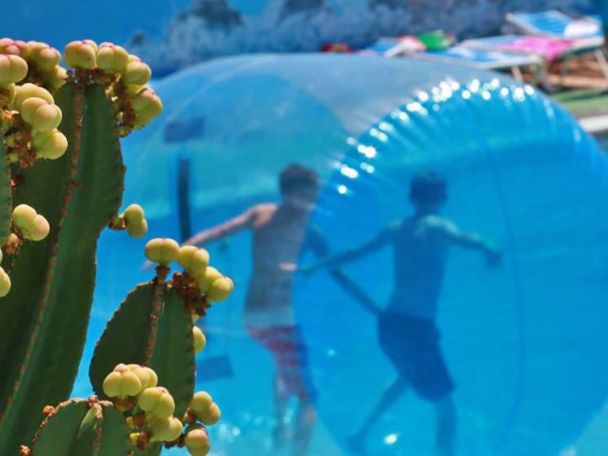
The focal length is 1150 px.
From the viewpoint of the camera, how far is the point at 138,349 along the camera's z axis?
1638 mm

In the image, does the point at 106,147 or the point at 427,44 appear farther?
the point at 427,44

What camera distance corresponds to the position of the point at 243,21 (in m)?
15.3

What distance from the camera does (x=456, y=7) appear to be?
17234 mm

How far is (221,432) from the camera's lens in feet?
15.3

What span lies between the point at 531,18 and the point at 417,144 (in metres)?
13.3

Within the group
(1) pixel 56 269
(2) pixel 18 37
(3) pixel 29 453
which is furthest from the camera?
(2) pixel 18 37

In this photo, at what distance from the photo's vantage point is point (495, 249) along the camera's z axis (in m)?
4.27

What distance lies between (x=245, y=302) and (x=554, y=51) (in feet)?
35.8

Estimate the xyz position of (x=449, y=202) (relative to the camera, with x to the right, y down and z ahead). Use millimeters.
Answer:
(535, -95, 4238)

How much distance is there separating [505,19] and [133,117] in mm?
16500

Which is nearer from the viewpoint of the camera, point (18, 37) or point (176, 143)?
point (176, 143)

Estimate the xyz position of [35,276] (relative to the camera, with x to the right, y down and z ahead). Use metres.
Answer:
(-0.38, 0.07, 1.61)

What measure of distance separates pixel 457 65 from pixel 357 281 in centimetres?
121

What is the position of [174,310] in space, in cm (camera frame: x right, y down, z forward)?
(-19, 12, 165)

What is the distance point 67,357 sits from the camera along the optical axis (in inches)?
64.4

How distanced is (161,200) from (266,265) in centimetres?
70

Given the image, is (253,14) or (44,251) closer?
(44,251)

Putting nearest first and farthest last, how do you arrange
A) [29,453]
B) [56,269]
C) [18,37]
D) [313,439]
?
[29,453]
[56,269]
[313,439]
[18,37]

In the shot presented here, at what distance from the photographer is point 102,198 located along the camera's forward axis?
1.62 m

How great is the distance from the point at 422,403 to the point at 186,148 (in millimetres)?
1451

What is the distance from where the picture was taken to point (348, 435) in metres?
4.24

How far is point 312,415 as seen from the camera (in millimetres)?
4215
